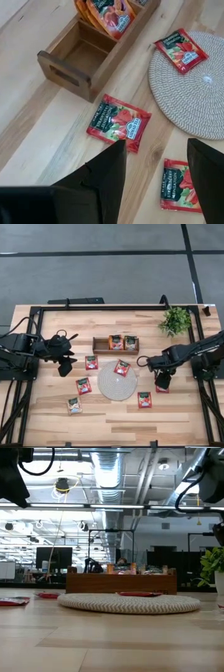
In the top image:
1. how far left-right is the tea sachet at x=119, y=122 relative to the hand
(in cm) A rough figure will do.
left: 4
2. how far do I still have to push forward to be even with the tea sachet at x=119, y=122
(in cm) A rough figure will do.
17
